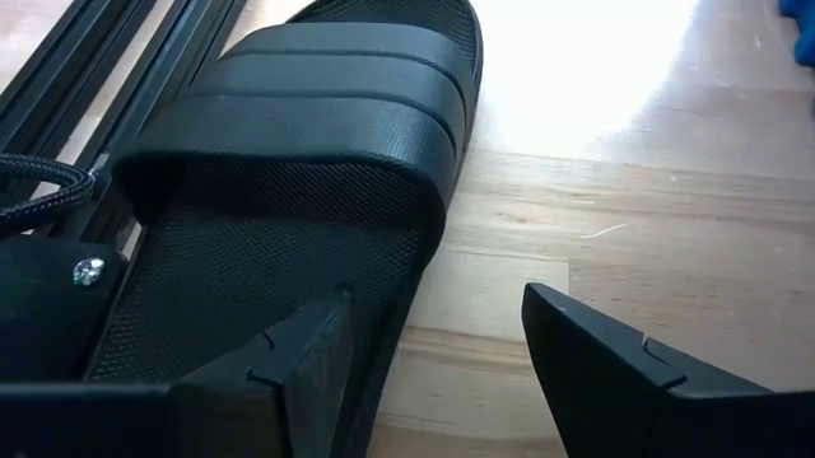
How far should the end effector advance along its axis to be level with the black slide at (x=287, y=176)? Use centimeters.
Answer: 2.2cm
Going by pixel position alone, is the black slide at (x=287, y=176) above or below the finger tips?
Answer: above
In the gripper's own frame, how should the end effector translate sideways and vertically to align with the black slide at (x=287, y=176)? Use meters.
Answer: left by 0.046m / up by 0.030m
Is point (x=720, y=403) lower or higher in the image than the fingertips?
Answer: lower
